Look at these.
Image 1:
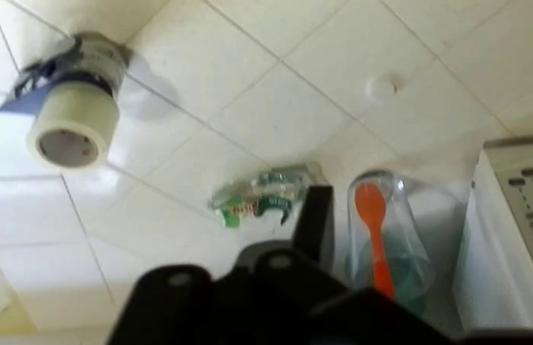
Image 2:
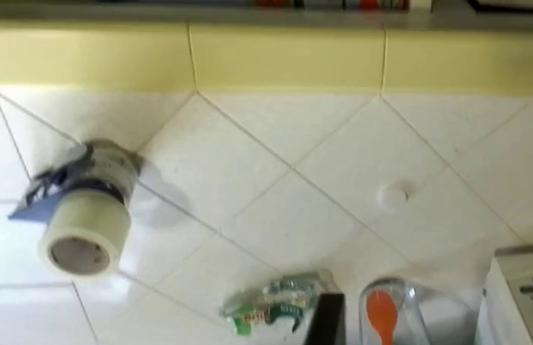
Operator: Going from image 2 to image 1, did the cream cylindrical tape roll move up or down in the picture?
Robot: up
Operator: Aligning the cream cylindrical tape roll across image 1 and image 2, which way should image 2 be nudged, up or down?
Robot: up
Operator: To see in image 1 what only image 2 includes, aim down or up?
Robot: up
